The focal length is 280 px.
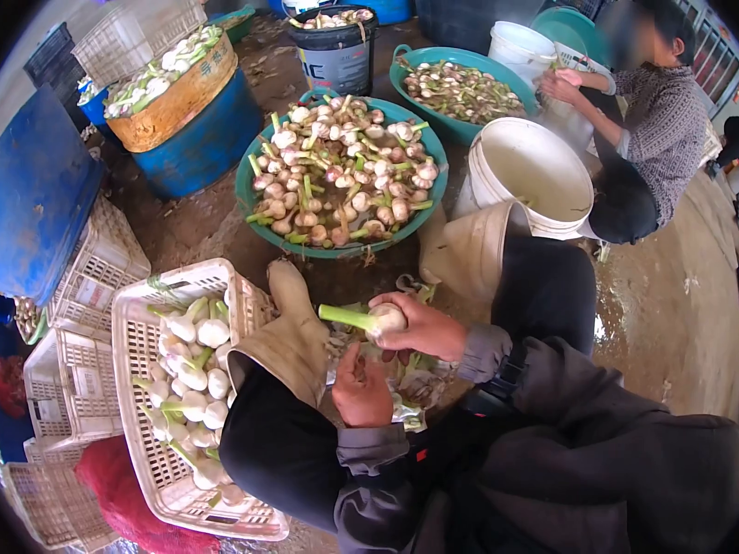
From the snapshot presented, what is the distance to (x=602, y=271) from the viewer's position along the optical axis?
71.4 cm

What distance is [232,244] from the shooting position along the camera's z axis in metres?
0.75

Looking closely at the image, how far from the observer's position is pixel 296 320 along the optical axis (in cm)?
57.4

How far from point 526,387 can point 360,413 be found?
20.1cm

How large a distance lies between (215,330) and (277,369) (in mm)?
193

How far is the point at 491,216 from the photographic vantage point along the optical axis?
1.491 feet

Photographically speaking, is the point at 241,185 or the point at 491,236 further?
the point at 241,185

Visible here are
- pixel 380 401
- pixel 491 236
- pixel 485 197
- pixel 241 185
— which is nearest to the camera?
pixel 380 401

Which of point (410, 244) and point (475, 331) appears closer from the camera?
point (475, 331)

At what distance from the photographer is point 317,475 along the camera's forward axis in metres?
0.27

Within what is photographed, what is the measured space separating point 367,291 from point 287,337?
0.28m

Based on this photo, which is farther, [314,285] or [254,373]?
[314,285]

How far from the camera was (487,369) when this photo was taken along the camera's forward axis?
30.0 cm

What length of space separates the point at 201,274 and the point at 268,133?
1.546 ft

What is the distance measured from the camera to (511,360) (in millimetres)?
298

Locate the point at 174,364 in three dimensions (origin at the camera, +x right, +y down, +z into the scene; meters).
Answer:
(-0.381, 0.168, 0.436)

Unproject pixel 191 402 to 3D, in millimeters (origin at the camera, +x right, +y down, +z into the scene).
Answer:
(-339, 235, 420)

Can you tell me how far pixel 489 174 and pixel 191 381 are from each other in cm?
66.8

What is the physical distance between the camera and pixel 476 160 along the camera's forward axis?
495 mm

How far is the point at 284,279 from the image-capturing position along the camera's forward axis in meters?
0.63

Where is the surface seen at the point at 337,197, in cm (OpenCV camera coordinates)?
(-7.8, -19.1, 65.8)

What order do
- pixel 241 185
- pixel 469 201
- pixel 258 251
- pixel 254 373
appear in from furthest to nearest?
1. pixel 258 251
2. pixel 241 185
3. pixel 469 201
4. pixel 254 373

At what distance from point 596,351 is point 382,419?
77.7cm
